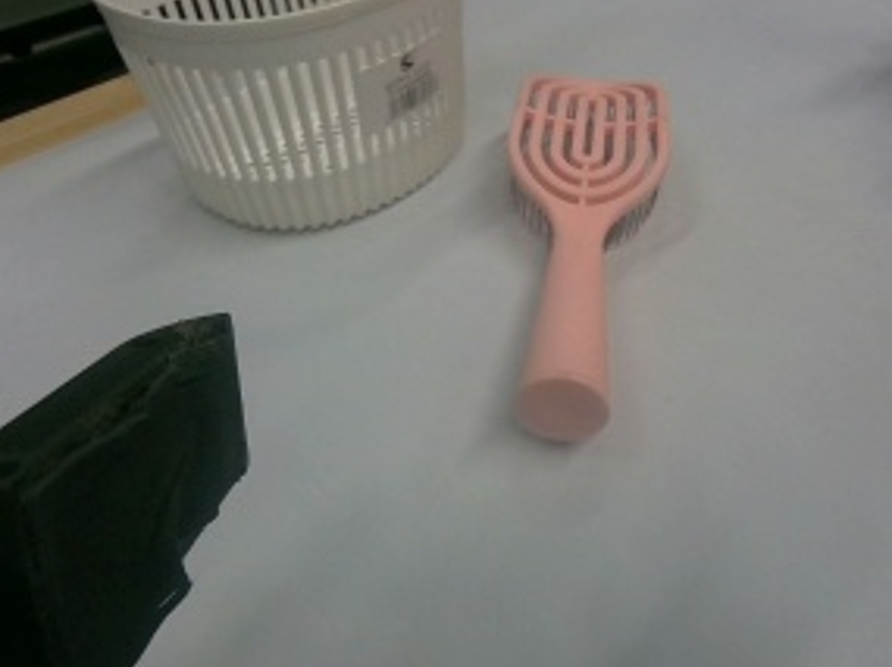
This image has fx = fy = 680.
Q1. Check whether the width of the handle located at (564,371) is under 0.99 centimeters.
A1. No.

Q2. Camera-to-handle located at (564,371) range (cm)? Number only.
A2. 20.7

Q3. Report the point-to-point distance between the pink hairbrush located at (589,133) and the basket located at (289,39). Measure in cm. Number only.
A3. 13.7

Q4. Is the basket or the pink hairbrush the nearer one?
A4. basket

